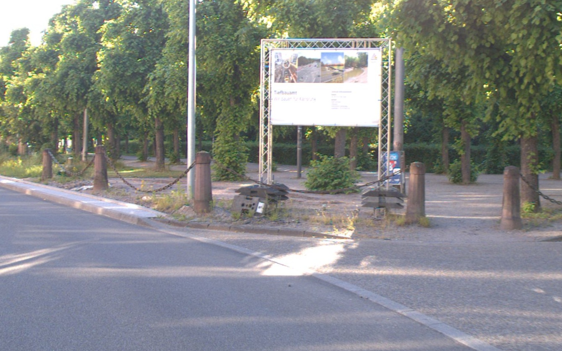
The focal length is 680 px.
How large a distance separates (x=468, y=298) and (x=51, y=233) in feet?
27.2

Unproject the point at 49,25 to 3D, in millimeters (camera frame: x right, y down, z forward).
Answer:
(-16678, -10380, 50199)

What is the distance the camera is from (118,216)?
49.2 ft

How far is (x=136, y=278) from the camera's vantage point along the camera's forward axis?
842 cm

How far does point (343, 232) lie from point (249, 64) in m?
14.5

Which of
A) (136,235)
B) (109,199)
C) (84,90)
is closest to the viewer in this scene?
(136,235)

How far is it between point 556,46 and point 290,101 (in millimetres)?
5420

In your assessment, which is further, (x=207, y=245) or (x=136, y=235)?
(x=136, y=235)

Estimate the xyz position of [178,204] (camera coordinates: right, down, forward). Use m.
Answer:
(-2.18, 0.60, 14.73)

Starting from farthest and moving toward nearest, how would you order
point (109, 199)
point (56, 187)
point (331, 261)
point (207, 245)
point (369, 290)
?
point (56, 187)
point (109, 199)
point (207, 245)
point (331, 261)
point (369, 290)

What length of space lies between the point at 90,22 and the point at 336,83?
2595 cm

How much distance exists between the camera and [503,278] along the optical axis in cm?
786

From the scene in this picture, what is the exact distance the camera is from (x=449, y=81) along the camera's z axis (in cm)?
1626

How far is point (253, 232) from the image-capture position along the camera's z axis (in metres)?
12.3

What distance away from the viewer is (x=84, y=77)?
35470mm

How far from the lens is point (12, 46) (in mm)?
61960

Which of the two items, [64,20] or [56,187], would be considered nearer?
[56,187]

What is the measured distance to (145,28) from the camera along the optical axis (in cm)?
3074

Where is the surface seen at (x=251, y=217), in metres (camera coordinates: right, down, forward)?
(-0.57, 0.79, 13.32)

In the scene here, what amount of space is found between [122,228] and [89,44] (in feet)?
84.3

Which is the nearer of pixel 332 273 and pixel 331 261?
pixel 332 273

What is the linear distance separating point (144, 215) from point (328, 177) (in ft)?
24.7

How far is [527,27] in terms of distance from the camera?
493 inches
